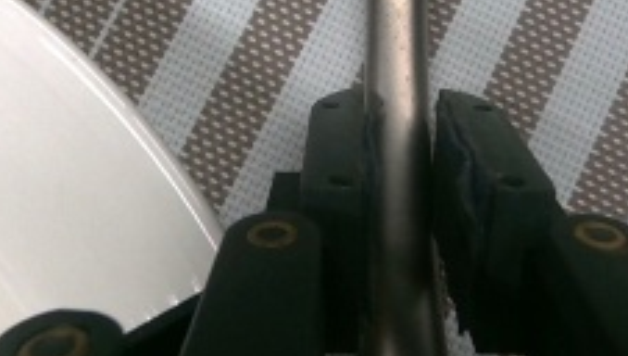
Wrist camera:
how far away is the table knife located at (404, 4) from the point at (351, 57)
1.5 cm
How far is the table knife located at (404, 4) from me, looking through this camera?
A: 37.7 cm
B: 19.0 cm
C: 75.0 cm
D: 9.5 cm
D
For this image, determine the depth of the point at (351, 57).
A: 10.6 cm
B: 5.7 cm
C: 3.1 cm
A
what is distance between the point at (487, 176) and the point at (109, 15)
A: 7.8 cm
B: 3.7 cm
A
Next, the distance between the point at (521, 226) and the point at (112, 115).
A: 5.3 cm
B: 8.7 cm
A
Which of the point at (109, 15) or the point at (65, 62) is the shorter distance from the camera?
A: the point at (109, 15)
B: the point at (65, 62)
B
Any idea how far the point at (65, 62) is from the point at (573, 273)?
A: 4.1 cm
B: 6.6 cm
B
